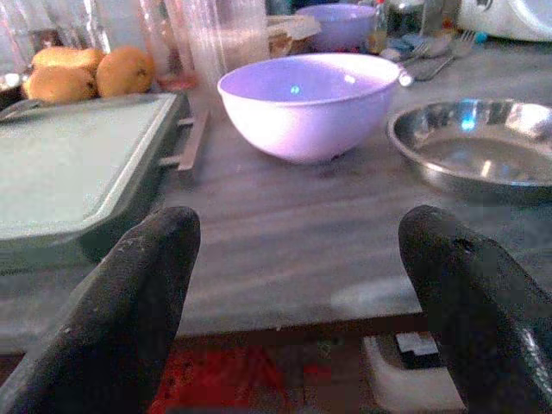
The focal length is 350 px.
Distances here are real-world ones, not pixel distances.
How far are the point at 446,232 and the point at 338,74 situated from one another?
0.268 meters

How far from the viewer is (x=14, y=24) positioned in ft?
1.944

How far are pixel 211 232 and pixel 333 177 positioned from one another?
0.329ft

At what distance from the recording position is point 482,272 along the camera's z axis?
0.068 meters

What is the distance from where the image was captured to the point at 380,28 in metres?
0.538

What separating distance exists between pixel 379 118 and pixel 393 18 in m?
0.487

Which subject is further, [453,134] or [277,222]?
[453,134]

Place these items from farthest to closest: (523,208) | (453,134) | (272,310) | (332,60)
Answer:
(332,60), (453,134), (523,208), (272,310)

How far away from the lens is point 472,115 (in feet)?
0.914

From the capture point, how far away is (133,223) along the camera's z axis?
0.219 metres

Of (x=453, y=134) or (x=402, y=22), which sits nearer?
(x=453, y=134)

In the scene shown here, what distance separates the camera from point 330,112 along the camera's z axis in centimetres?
22.9

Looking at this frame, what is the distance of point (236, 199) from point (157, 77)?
0.345 meters

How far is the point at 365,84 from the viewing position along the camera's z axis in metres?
0.297

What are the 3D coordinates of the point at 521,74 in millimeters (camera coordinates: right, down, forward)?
(300, -162, 422)

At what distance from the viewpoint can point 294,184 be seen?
0.852 feet

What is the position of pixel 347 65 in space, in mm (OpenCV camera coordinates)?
(63, -128, 314)

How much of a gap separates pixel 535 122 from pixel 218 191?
24.2 centimetres

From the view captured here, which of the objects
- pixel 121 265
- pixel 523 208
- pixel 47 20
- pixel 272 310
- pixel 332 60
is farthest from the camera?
pixel 47 20

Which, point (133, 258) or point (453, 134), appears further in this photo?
point (453, 134)

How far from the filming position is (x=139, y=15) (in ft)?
1.572

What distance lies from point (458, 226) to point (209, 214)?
0.587ft

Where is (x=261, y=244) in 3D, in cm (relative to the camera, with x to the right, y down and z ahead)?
(-1.0, 2.3, 21.0)
